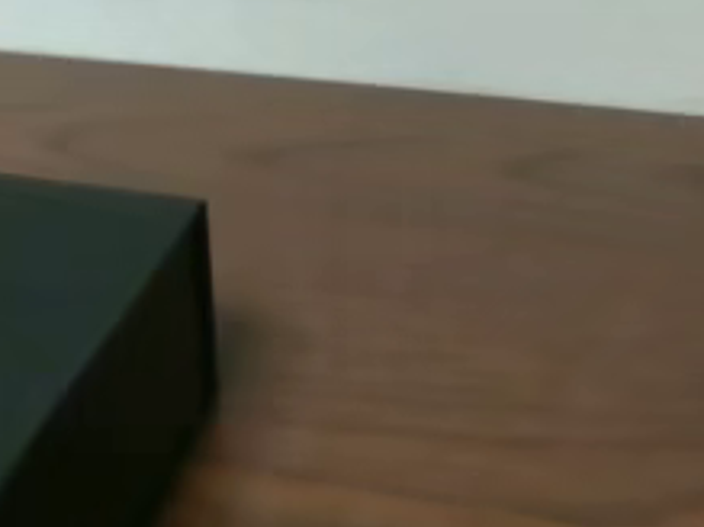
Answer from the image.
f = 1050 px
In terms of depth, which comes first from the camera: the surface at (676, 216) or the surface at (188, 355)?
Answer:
the surface at (188, 355)
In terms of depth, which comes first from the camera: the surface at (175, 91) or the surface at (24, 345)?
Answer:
the surface at (24, 345)
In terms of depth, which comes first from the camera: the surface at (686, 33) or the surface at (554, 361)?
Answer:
the surface at (554, 361)
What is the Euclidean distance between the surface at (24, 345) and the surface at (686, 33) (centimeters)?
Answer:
approximately 43.6 cm
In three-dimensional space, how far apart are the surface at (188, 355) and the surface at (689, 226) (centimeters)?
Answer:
approximately 26.1 cm
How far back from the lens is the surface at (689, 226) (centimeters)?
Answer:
approximately 48.6 cm
